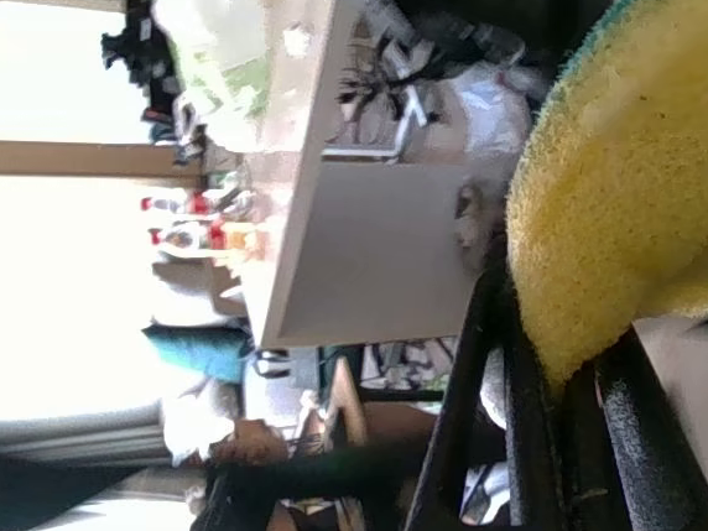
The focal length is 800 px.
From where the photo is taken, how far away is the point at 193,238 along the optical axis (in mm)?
1702

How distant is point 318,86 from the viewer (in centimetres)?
128.1

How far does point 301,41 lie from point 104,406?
129.72 inches

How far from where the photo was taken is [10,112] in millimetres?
3615

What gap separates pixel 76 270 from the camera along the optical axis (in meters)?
3.64

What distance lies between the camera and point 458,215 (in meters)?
2.01

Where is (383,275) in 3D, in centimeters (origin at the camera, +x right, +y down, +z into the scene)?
(7.3, 2.4, 187.4)

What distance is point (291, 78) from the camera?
4.569ft

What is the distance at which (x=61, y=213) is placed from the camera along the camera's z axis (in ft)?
11.39

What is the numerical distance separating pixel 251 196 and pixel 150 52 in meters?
0.84

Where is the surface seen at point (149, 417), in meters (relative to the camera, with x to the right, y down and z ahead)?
(-1.045, 0.796, 4.292)

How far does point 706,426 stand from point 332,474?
0.409 ft

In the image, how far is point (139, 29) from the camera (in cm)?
236.2

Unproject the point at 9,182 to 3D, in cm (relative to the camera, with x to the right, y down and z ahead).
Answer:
(-132.7, -31.7, 336.5)

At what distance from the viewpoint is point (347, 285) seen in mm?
1828
